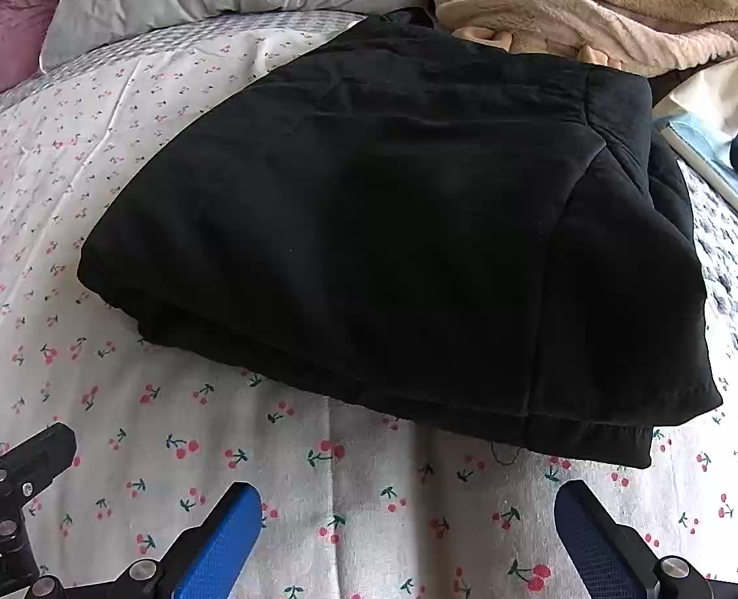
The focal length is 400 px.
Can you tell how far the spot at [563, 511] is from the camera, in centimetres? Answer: ~9.1 cm
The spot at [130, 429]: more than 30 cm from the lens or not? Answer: Nope
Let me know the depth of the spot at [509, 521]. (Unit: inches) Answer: ~4.9 in
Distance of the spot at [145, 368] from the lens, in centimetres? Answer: ~16.4 cm
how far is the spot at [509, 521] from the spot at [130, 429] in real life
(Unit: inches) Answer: ~6.4 in
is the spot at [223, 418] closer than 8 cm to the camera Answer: Nope
